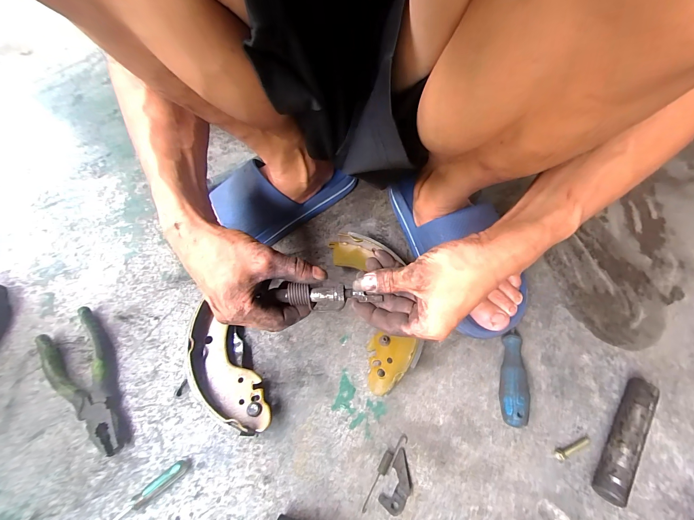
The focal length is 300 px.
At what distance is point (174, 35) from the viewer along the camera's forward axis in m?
0.171

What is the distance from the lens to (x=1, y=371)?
15.17 inches

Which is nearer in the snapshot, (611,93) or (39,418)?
(611,93)

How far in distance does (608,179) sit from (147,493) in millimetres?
504

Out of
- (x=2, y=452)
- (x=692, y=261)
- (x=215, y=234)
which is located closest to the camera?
(x=215, y=234)

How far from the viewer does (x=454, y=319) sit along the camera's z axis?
0.824ft

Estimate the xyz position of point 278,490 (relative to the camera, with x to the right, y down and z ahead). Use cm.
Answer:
(-6.8, 23.1, 30.0)

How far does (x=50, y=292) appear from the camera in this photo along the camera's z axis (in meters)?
0.444

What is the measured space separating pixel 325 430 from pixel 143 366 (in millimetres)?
242

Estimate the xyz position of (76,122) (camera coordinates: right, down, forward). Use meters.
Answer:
(-0.601, -0.306, 0.669)

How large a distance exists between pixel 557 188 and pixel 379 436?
29.6 cm

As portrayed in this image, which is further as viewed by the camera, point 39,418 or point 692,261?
point 692,261

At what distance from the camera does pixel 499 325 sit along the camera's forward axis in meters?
0.344

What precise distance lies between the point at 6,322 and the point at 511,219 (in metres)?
0.667

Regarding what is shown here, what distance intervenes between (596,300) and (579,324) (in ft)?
0.162

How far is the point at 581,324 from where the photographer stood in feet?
1.235

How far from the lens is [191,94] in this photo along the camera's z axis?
0.238m

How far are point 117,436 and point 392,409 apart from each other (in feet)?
0.980

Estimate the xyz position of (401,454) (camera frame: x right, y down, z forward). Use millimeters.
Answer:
(57, 201, 310)

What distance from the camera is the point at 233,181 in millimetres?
445

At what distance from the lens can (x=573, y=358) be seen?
355 millimetres

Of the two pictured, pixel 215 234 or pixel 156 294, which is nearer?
pixel 215 234

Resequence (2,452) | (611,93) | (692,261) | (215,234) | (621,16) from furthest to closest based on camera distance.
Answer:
(692,261) → (2,452) → (215,234) → (611,93) → (621,16)
